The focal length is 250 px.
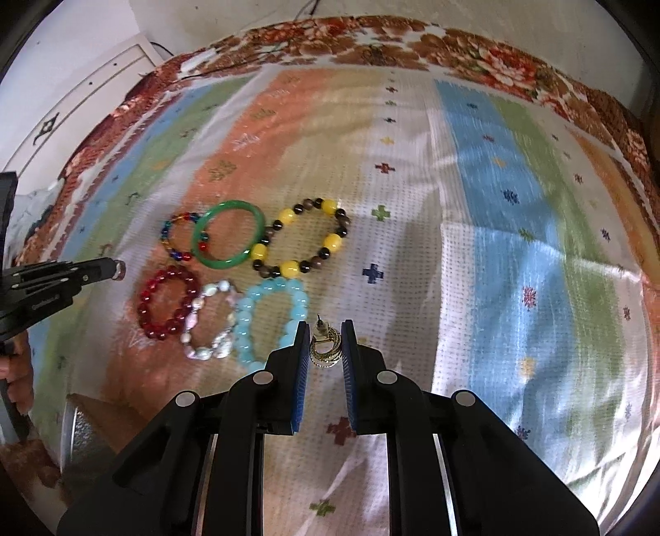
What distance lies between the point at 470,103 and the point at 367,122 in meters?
0.221

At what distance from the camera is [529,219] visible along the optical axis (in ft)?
0.638

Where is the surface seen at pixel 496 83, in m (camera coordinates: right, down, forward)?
(0.396, -0.442, 0.375)

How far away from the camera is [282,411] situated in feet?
0.220

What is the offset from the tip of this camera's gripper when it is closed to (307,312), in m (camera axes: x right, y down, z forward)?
(-0.017, -0.006, 0.051)

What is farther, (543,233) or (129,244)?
(129,244)

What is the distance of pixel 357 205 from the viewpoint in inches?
8.62

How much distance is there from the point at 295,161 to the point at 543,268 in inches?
10.93

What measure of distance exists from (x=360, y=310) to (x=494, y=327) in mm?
104

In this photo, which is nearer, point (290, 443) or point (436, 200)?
point (290, 443)

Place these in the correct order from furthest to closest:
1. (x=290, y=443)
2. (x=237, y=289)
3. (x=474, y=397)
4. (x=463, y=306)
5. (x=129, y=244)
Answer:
(x=129, y=244), (x=237, y=289), (x=463, y=306), (x=290, y=443), (x=474, y=397)

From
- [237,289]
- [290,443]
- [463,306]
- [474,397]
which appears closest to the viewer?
[474,397]

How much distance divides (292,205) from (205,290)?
0.359 ft

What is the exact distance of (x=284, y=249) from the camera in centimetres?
20.9

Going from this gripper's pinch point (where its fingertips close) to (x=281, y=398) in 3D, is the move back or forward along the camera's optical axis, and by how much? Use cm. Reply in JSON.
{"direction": "back", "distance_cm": 5.8}

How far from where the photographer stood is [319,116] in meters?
0.308

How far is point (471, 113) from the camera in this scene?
299 mm

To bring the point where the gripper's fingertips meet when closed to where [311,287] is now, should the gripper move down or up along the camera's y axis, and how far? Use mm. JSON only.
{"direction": "up", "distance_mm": 23}

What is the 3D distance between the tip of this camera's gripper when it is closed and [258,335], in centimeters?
7.2

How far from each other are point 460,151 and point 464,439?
0.301 metres

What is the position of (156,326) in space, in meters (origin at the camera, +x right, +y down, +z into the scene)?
(-0.155, 0.051, 0.185)

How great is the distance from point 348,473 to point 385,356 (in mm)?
83

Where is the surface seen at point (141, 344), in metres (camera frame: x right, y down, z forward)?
(-0.171, 0.068, 0.177)

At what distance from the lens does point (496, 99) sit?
33.5cm

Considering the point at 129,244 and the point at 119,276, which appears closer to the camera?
the point at 119,276

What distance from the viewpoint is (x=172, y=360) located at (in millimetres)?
171

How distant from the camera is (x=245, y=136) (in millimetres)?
306
